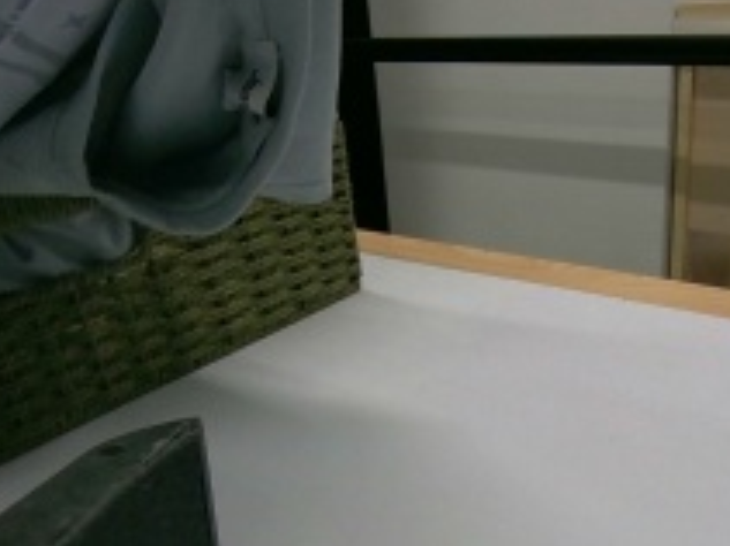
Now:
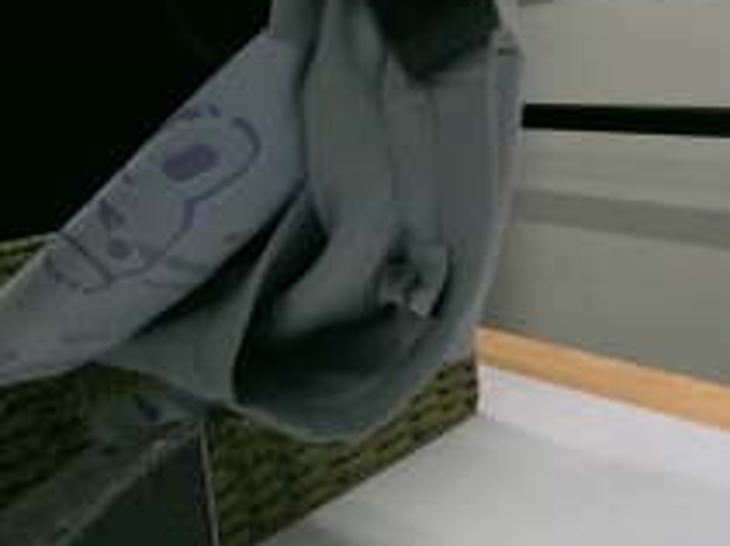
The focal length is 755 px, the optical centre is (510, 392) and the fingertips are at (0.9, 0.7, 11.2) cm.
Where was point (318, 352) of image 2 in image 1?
[171, 164]
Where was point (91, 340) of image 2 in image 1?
out of view
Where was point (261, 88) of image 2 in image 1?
out of view
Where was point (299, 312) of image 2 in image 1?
[145, 104]
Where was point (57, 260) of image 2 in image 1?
out of view
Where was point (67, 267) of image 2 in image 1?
out of view
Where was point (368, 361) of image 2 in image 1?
[220, 173]
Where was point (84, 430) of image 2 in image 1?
out of view
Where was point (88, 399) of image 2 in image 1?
out of view
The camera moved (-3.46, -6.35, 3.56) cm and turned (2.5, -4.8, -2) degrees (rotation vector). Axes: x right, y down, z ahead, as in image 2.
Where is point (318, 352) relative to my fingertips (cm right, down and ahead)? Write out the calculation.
Match in image 1: (171, 164)
Lens distortion: small
Corrected for the turn = (171, 164) rotated by (-2.5, 4.8, 2) degrees = (255, 196)
Shift in y = 196 − 352 = -156 px
Pixels from centre = 196 − 392 = -196 px
Depth = (focal length × move down − pixels from centre × move ahead) ÷ shift = (755 × (-6.35) − (-196) × 3.56) ÷ (-156) = (-4794.25 − (-697.76)) ÷ (-156) = -4096.49 ÷ (-156) = 26.3 cm
Right of the camera = (x − centre x) × depth ÷ focal length = (318 − 510) × 26.3 ÷ 755 = -6.7 cm
Down from the camera = (y − centre y) × depth ÷ focal length = (352 − 392) × 26.3 ÷ 755 = -1.4 cm
From the fingertips = (right, down, depth) − fingertips = (-6.7, -1.4, 26.3) − (0.9, 0.7, 11.2) = (-7.6, -2.1, 15.1) cm
Would the fingertips close on that exact spot? no
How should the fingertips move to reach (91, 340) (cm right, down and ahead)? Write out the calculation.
Match in image 1: out of view, so can't triangulate
Depth by eye ≈ 21.7 cm
Right of the camera = (x − centre x) × depth ÷ focal length = (91 − 510) × 21.7 ÷ 755 = -12.0 cm
Down from the camera = (y − centre y) × depth ÷ focal length = (340 − 392) × 21.7 ÷ 755 = -1.5 cm
From the fingertips = (right, down, depth) − fingertips = (-12.0, -1.5, 21.7) − (0.9, 0.7, 11.2) = (-12.9, -2.2, 10.5) cm
Would the fingertips close on that exact spot? no
